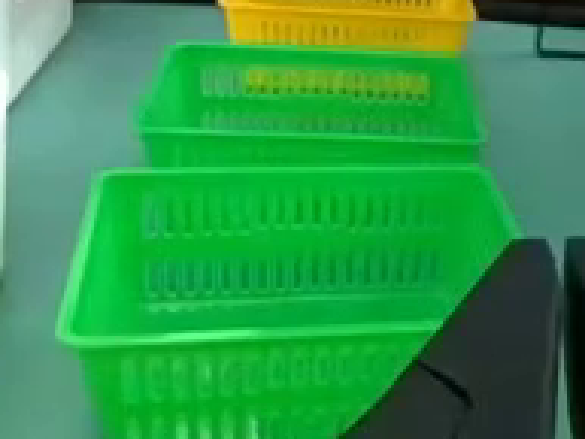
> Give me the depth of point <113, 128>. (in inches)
It's roughly 21.8in from the lens.
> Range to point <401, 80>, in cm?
About 51.8cm from the camera.
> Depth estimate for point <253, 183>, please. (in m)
Roughly 0.397m from the viewpoint.
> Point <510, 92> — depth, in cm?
It's about 62.2cm away.
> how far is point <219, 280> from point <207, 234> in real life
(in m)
I'd say 0.021m.
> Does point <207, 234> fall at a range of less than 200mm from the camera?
no
